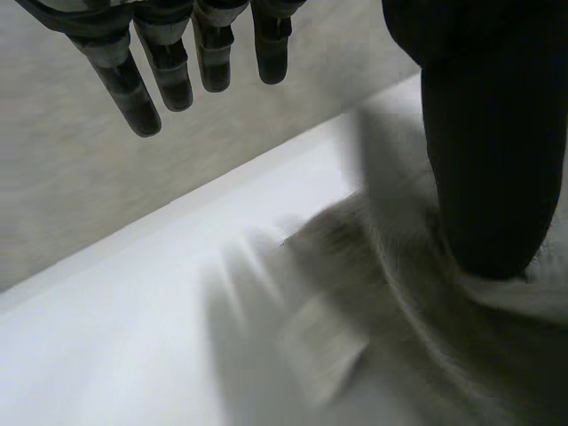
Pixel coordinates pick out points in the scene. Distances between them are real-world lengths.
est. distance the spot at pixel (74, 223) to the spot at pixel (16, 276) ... 5.0 inches
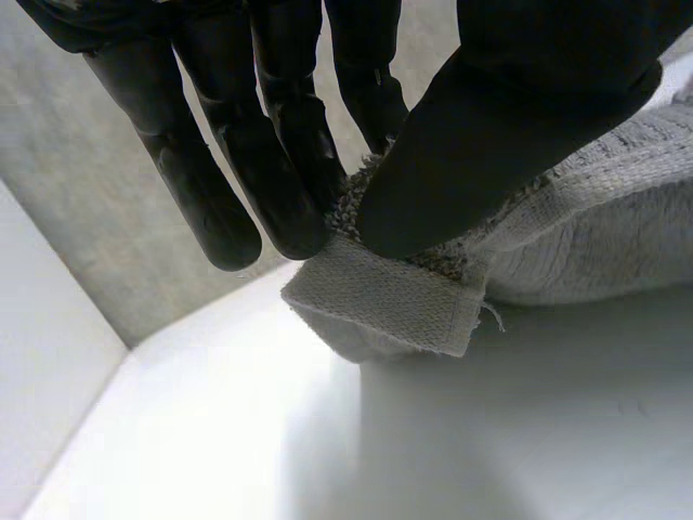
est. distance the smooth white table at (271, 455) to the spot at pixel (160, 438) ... 5.6 inches
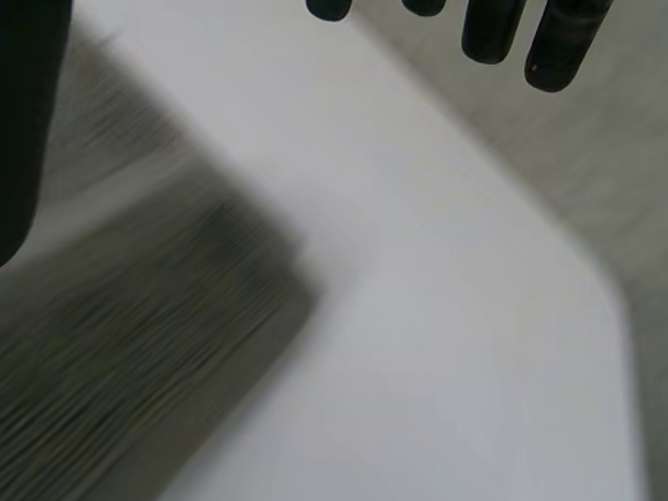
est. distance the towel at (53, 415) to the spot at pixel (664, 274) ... 25.1 inches
